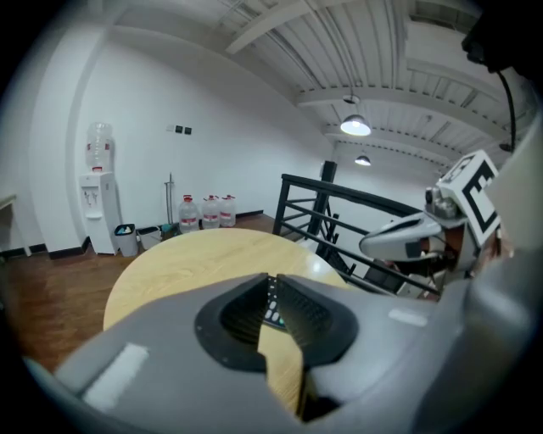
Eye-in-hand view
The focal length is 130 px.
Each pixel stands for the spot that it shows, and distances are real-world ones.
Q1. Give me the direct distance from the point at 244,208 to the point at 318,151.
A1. About 3.238 meters, straight-line.

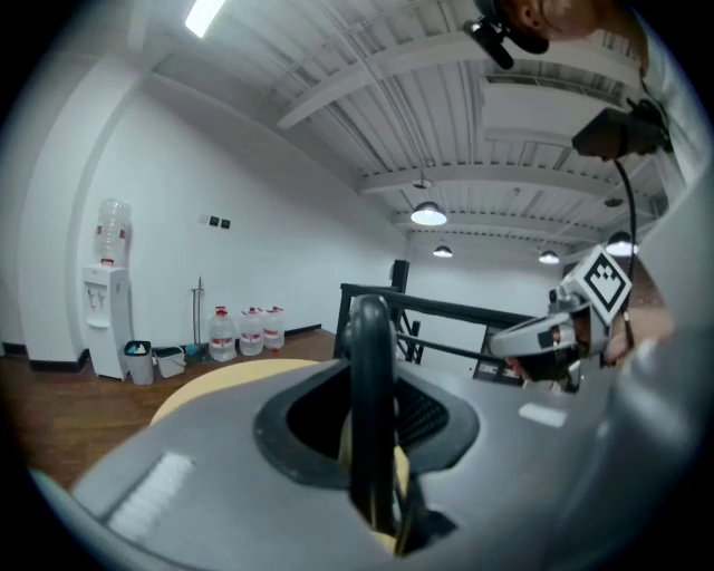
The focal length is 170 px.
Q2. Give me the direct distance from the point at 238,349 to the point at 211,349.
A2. About 0.328 meters, straight-line.

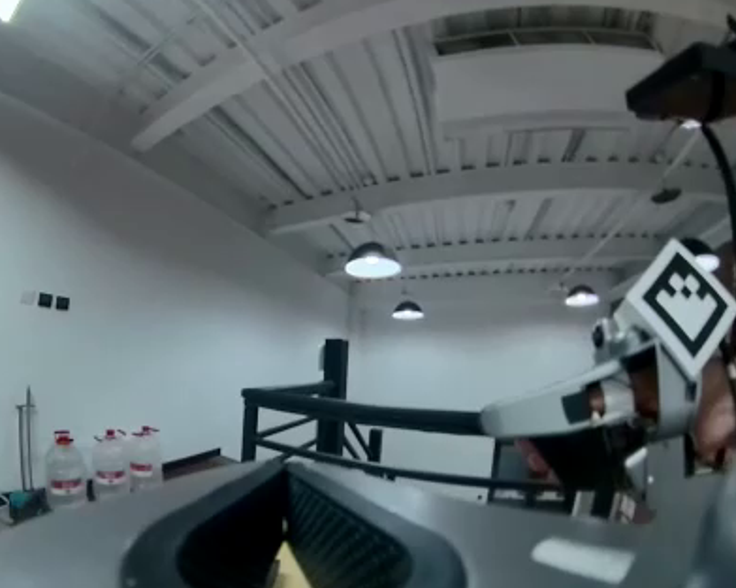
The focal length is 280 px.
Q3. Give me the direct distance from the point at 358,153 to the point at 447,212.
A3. About 1.559 meters, straight-line.

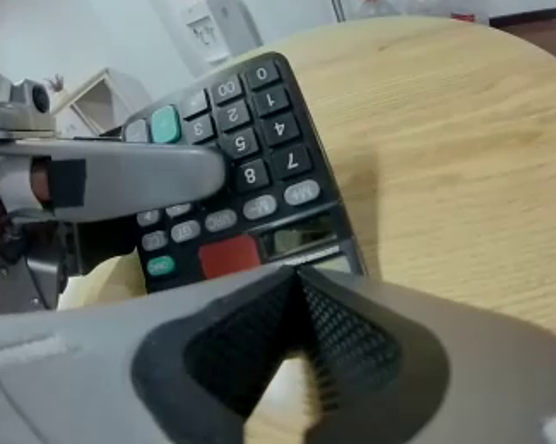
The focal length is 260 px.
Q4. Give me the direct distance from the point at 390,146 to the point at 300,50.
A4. About 0.288 meters, straight-line.

